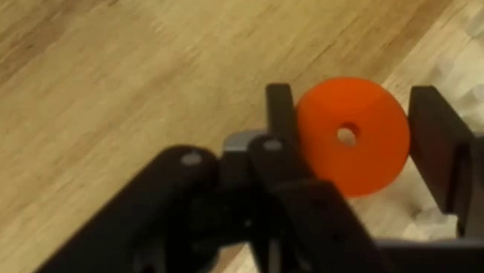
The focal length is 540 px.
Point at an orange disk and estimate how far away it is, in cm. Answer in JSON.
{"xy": [360, 167], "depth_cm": 16.5}
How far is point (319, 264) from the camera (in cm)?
8.1
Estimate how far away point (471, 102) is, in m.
0.19
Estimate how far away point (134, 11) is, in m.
0.24
